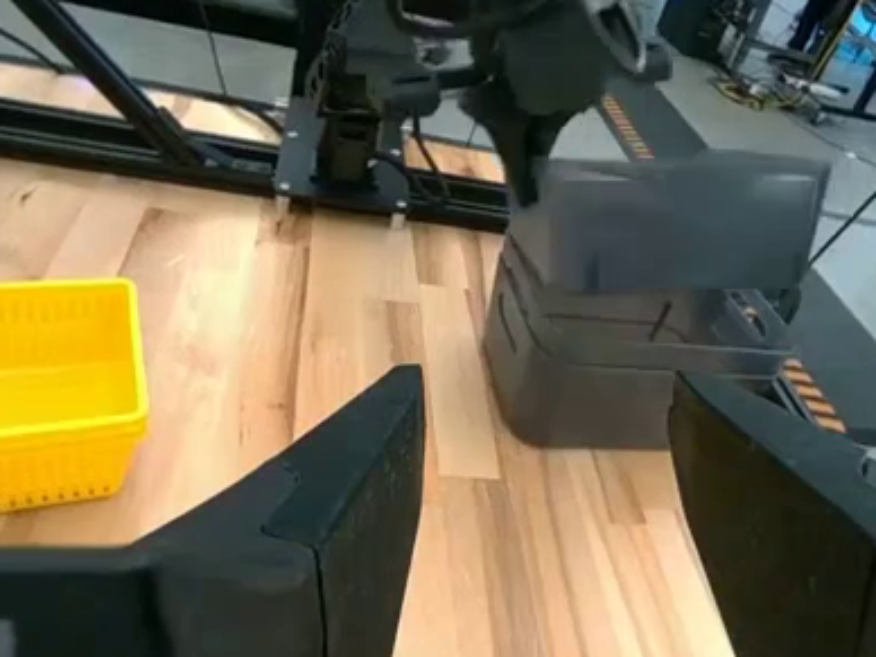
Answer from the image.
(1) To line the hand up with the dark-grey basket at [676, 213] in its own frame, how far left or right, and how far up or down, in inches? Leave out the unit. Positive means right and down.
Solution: [4.1, 2.8]
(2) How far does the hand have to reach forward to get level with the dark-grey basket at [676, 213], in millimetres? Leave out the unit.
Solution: 332
